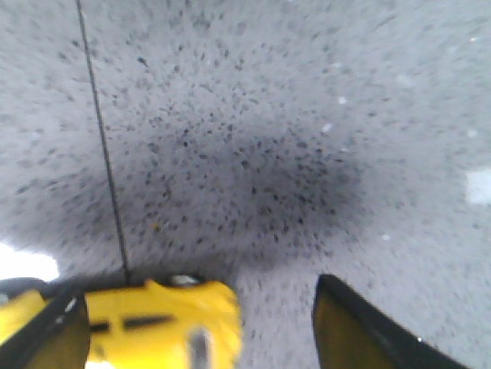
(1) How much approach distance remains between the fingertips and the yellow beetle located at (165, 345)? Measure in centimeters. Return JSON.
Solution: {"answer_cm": 1.9}
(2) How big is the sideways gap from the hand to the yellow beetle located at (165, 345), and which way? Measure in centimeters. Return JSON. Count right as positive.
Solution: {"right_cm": -1.3}
